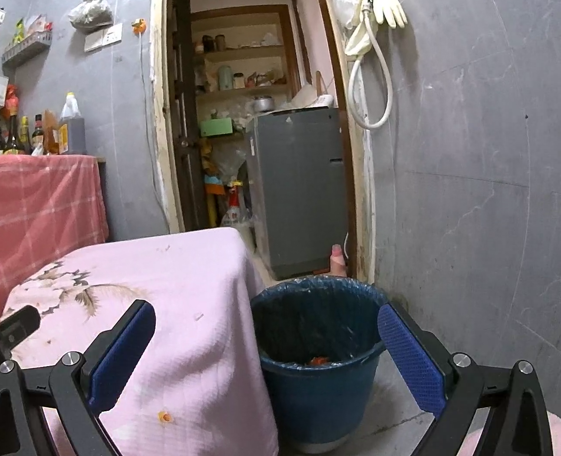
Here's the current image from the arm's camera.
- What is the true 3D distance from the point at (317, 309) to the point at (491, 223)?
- 468 millimetres.
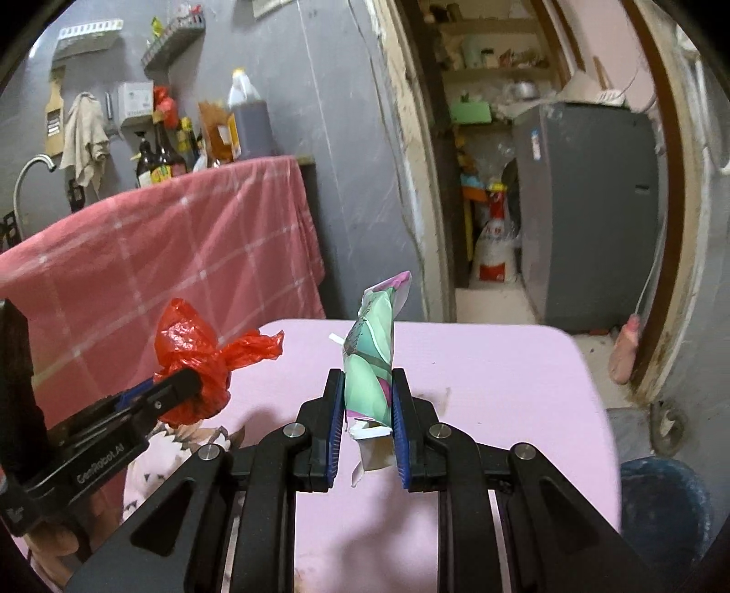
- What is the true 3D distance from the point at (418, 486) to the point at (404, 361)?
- 227 millimetres.
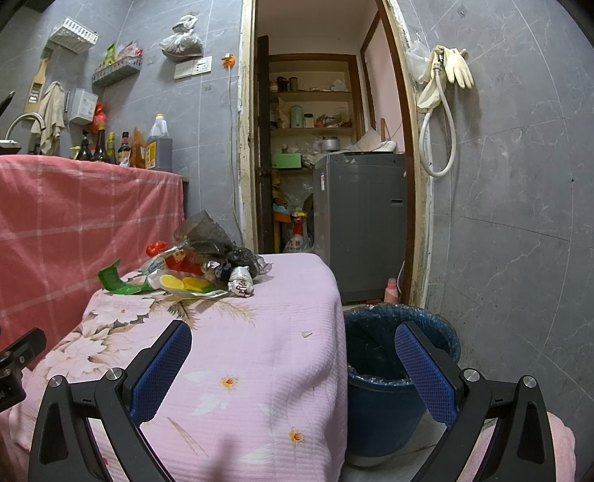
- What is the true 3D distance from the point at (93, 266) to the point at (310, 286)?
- 425 millimetres.
